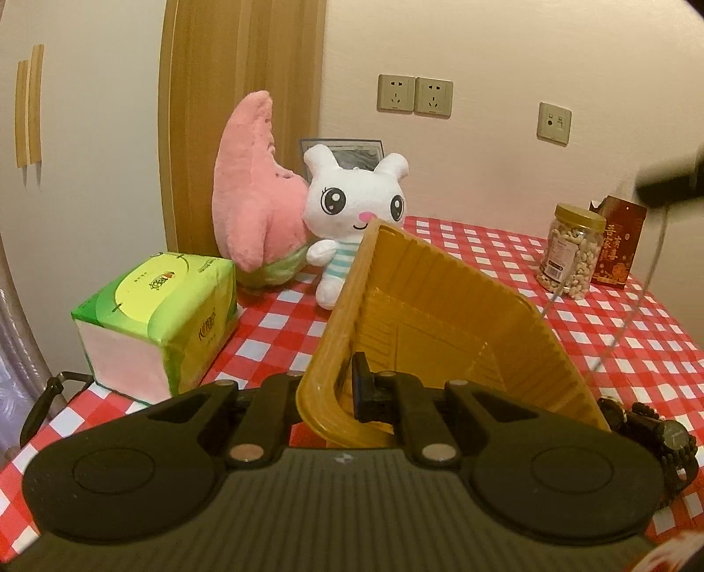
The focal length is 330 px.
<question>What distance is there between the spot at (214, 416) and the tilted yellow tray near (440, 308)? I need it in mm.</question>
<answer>290 mm</answer>
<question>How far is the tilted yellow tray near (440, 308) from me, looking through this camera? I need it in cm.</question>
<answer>33.2 cm</answer>
